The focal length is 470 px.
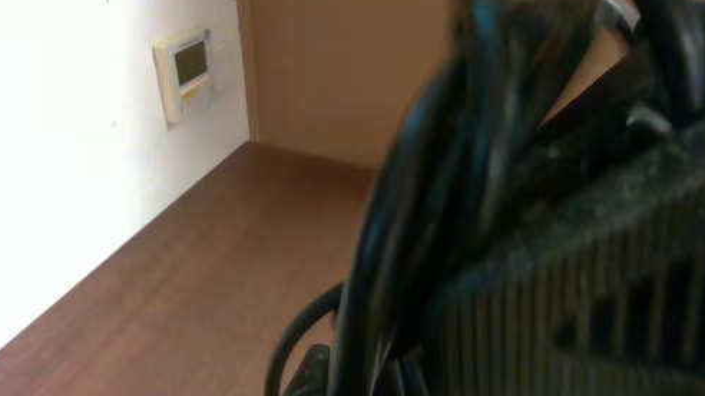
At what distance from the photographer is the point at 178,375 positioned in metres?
0.526

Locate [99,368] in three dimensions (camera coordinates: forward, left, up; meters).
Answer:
(0.528, 0.292, -0.196)

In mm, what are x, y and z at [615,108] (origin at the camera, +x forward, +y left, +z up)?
(72, -41, 14)

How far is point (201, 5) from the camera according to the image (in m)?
0.754

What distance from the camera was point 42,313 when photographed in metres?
0.587

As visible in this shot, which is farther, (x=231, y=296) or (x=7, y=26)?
(x=231, y=296)

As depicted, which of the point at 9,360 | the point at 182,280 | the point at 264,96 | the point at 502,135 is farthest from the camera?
the point at 264,96

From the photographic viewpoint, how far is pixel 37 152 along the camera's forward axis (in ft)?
1.757

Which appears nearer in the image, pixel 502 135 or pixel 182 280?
pixel 502 135

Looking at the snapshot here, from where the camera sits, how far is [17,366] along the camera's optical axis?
0.524 metres

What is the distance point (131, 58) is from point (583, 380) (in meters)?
0.703

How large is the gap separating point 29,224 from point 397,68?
597 mm

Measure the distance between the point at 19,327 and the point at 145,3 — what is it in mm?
451

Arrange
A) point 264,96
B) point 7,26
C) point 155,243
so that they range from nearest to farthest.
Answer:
1. point 7,26
2. point 155,243
3. point 264,96

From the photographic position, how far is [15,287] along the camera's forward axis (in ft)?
1.779

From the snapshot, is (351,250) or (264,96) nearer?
(351,250)

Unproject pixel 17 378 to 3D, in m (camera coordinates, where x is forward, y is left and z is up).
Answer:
(0.512, 0.376, -0.202)

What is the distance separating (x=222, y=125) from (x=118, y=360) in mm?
487

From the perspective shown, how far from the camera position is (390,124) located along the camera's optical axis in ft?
2.886

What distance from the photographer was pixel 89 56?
574mm

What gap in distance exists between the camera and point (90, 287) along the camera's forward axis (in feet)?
2.064

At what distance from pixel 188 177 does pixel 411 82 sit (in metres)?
0.429

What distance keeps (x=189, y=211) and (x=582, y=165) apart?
2.548ft
